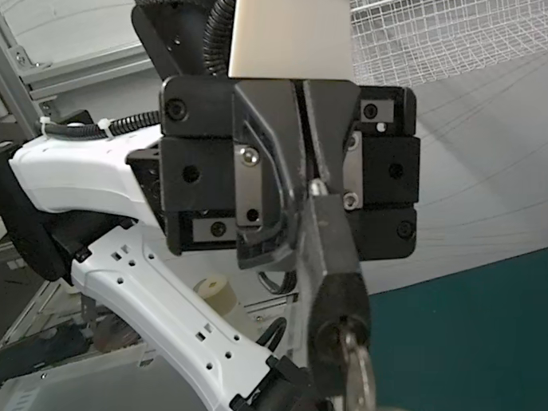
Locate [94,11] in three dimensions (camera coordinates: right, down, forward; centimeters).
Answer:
(-20.4, -22.0, 70.9)

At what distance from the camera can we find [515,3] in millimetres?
616

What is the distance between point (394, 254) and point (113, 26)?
0.59 meters

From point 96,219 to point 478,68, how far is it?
18.32 inches

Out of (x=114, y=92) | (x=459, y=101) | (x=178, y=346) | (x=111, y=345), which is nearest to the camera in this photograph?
(x=178, y=346)

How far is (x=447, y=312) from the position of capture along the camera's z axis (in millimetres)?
706

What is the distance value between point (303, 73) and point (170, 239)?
3.22 inches

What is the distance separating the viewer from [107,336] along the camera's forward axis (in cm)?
94.4

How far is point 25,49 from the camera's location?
742mm

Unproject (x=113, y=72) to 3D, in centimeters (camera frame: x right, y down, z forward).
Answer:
(-18.6, -15.5, 72.4)

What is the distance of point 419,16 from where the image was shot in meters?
0.64

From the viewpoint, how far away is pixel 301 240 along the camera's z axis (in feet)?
0.43

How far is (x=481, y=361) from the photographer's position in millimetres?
619

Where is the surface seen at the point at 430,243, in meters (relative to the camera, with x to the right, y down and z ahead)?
(0.242, 0.053, 0.789)

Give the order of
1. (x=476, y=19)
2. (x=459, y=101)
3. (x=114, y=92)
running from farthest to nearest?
(x=114, y=92), (x=459, y=101), (x=476, y=19)

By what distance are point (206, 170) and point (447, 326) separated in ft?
1.84

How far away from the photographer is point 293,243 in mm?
145

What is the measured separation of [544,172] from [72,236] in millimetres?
601

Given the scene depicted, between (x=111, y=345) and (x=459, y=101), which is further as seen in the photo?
(x=111, y=345)

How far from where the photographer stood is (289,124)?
0.569 feet

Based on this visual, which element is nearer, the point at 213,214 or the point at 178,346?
the point at 213,214

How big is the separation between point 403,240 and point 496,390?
44.8 centimetres
